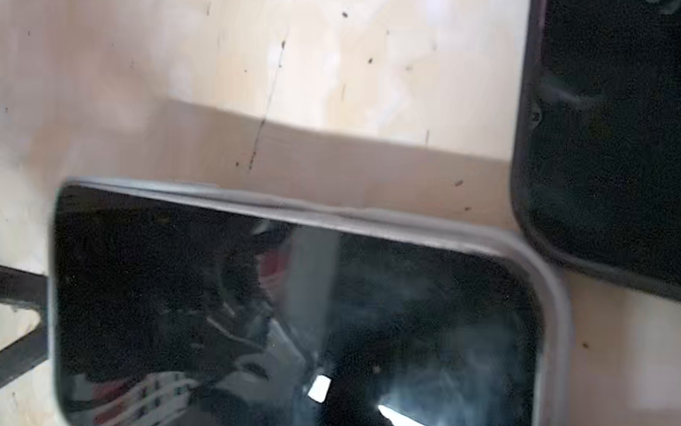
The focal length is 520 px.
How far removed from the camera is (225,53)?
155 mm

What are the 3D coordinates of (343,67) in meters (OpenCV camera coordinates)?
(0.001, -0.033, 0.125)

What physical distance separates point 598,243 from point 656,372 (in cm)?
2.4

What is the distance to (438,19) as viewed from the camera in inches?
4.21

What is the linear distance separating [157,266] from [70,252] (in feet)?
0.118

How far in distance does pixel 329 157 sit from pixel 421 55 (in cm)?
3.4

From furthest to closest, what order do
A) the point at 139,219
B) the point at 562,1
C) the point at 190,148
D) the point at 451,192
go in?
the point at 190,148 → the point at 139,219 → the point at 451,192 → the point at 562,1

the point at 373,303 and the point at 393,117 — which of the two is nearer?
the point at 373,303

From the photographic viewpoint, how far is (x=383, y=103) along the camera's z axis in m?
0.118

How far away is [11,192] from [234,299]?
0.220m

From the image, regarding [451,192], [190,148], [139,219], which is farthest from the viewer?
[190,148]

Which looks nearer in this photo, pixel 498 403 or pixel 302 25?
pixel 498 403

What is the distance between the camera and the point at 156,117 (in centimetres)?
18.3

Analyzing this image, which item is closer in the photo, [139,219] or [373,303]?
[373,303]

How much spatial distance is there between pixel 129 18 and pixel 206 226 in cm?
11.0

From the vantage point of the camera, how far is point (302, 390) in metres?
0.106

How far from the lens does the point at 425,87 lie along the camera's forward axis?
0.362 feet

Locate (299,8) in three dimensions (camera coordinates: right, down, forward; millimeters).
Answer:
(-10, -50, 133)

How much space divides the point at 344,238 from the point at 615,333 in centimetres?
5.0

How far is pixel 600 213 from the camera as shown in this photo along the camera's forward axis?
3.18 inches

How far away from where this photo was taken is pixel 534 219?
8.9 cm

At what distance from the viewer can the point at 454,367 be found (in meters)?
0.088

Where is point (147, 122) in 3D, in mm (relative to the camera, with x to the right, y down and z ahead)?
(-67, -30, 187)
